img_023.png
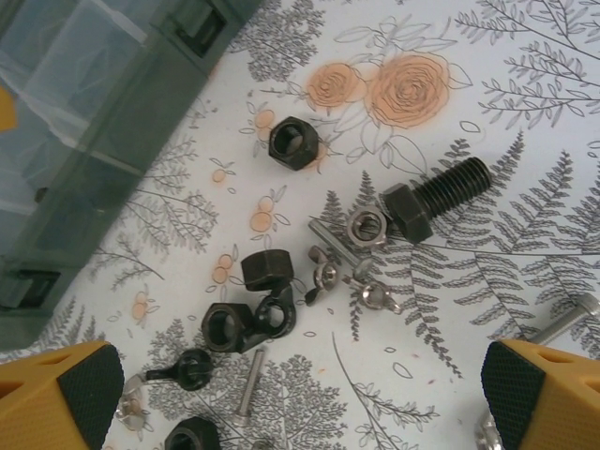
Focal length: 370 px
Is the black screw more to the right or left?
right

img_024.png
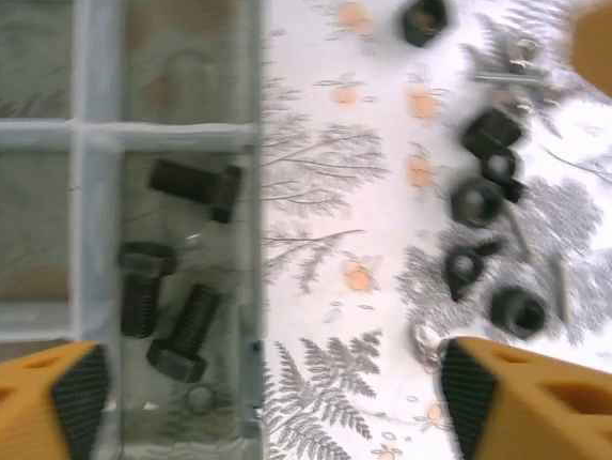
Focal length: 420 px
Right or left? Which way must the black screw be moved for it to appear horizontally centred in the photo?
right

